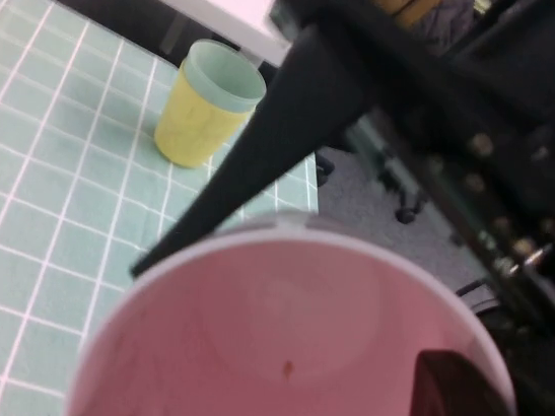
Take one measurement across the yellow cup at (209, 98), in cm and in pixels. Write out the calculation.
Physical size ≈ 11.8 cm
Edges: (170, 161), (238, 53)
Size in pixels = √((238 - 170)² + (161 - 53)²) = 128 px
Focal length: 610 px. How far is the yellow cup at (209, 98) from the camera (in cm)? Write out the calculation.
Distance from the camera = focal length · physical size / size in pixels = 610 · 11.8 / 128 = 56.2 cm
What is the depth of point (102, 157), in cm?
54.2
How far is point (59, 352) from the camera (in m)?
0.402
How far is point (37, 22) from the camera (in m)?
0.615
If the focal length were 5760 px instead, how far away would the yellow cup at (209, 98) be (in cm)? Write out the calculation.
Distance from the camera = focal length · physical size / size in pixels = 5760 · 11.8 / 128 = 531.0 cm
